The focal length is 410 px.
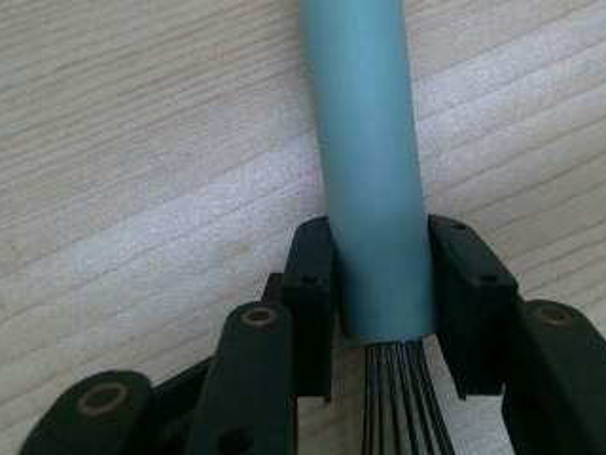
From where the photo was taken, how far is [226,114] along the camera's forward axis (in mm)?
111

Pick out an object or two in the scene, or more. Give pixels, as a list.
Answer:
- dark wires [400,399]

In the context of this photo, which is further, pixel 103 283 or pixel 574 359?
pixel 103 283

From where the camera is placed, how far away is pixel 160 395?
0.065m

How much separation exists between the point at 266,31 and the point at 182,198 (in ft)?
0.163

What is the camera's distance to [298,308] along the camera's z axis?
0.238 ft

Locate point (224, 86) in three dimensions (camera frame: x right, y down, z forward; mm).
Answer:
(-21, -38, 111)

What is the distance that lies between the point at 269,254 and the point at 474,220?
0.056m

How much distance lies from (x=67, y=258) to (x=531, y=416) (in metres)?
0.114

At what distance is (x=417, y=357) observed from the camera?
82 mm

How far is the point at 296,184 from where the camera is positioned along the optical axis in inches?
4.34

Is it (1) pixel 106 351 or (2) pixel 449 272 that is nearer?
(2) pixel 449 272

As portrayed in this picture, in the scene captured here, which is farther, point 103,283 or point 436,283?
point 103,283

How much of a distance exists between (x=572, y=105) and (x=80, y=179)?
0.440 feet

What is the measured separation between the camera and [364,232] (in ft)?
0.261

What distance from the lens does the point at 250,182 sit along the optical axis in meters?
0.111

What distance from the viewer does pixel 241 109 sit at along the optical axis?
111 mm

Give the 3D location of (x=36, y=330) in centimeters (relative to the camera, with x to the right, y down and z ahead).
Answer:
(-7.0, 2.7, 11.4)
